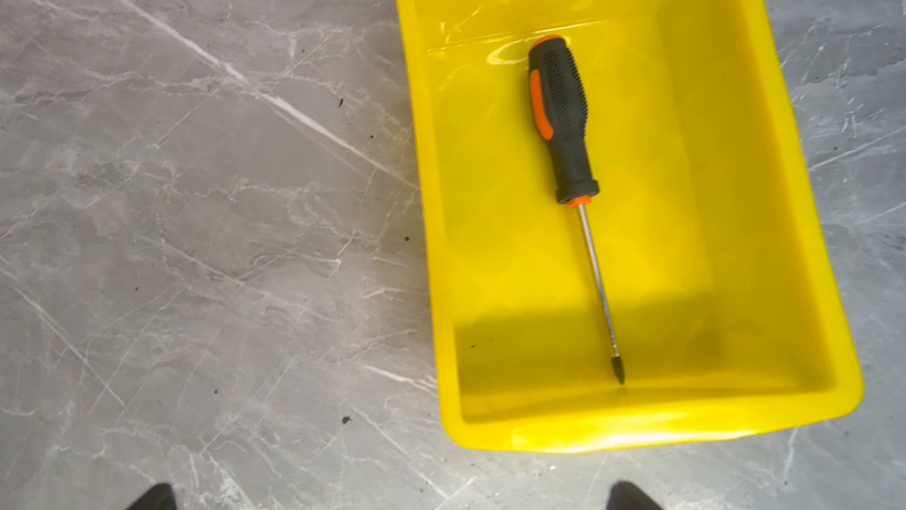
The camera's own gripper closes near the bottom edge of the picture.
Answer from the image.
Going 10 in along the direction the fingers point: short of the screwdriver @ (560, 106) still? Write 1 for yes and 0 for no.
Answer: 0
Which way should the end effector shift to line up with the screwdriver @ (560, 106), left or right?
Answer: Should be right.
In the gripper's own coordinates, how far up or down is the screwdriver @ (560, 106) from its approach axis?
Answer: You'd move 1.8 in up.
